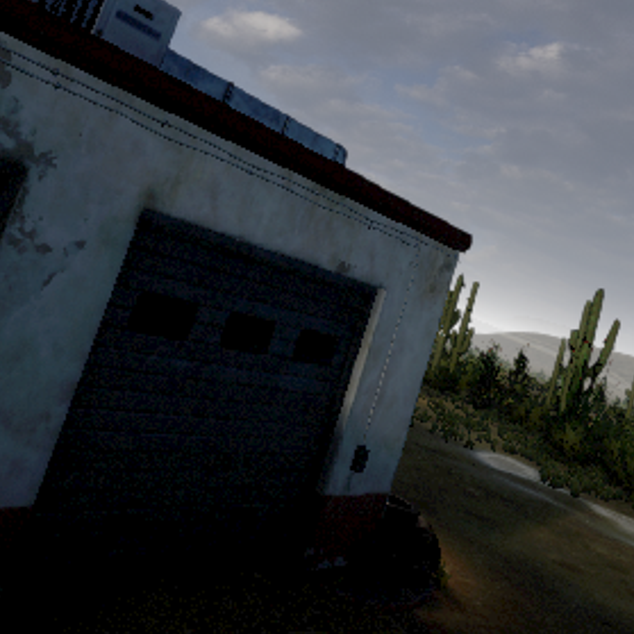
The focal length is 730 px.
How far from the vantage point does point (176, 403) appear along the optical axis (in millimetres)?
6990

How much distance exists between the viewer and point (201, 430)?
733 centimetres

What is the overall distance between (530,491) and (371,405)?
13.4 meters

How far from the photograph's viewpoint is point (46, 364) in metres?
5.69

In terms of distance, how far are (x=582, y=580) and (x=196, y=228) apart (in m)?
10.5

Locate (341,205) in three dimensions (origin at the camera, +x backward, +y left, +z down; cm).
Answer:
(-766, -27, -120)

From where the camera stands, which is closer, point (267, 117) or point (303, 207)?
point (303, 207)

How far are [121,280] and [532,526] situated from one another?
12987 millimetres

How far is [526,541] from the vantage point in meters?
15.0

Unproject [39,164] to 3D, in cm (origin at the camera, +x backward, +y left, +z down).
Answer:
(-513, 197, -110)

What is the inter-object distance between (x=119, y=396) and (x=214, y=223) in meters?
1.64

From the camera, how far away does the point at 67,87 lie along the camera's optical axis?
16.6ft

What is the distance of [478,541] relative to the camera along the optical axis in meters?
13.5

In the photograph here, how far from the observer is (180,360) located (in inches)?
271

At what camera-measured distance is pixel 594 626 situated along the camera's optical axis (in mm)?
11233

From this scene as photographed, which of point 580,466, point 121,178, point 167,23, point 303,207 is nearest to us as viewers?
point 121,178

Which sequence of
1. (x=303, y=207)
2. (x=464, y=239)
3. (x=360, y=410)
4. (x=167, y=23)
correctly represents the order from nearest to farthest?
(x=167, y=23) → (x=303, y=207) → (x=360, y=410) → (x=464, y=239)

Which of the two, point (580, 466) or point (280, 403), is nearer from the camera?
point (280, 403)

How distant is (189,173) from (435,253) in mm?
4090

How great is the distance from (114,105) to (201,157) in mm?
954

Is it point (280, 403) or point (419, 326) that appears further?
point (419, 326)

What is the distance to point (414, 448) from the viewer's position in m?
21.1

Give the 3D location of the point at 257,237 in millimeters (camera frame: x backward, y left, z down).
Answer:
(-6896, 556, -779)
